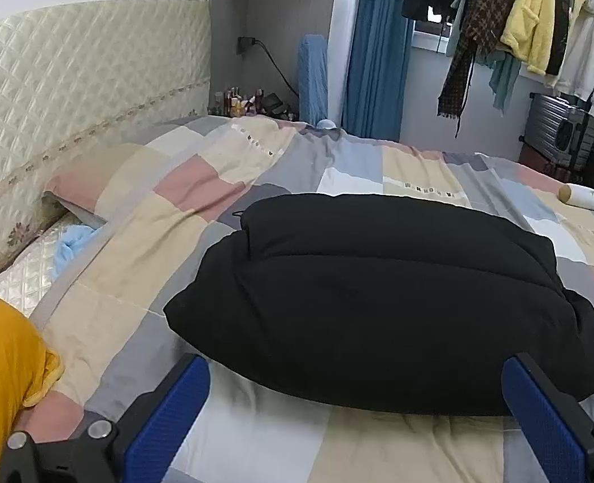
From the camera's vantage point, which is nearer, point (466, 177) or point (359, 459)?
point (359, 459)

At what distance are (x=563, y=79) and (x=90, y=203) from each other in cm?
201.4

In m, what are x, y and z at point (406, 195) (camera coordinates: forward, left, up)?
(0.843, -0.274, 0.119)

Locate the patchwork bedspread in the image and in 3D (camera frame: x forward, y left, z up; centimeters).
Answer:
(415, 465), at (30.3, -11.9, -24.3)

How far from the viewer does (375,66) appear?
207.3cm

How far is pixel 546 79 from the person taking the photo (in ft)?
3.586

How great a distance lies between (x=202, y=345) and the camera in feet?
1.073

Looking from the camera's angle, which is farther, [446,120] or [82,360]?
[446,120]

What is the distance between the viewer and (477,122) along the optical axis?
2.203m

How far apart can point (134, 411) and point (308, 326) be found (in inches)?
9.33

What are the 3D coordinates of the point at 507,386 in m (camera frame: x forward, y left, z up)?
(0.093, -0.069, -0.049)

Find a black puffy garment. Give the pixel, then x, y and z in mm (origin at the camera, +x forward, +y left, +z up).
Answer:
(387, 301), at (316, -85, -56)

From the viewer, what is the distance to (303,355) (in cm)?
30.2

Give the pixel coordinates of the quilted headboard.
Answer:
(20, 121)

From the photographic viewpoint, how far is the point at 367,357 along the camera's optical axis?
298 millimetres

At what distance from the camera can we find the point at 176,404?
0.088m

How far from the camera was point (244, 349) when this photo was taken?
0.311 metres

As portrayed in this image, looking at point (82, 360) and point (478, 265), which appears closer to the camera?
point (478, 265)

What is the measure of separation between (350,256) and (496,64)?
196.9 cm

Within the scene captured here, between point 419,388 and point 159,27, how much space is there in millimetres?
1165
